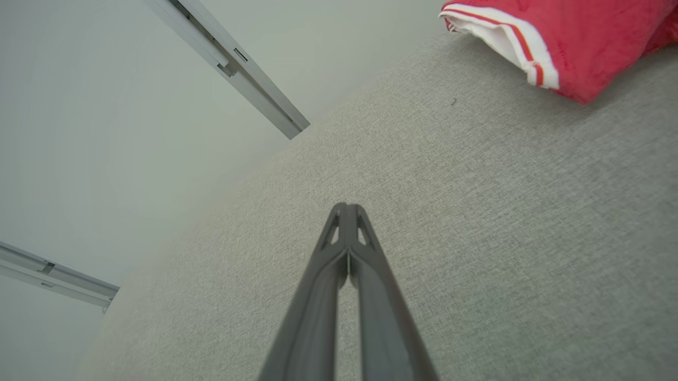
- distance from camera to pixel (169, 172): 29.2in
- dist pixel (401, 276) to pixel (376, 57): 24.0in
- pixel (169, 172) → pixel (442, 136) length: 30.6in
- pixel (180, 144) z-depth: 27.4in
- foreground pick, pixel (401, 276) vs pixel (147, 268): pixel (401, 276)
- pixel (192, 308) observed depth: 11.5in
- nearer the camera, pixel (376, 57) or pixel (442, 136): pixel (442, 136)
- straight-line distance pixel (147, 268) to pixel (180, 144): 13.1in
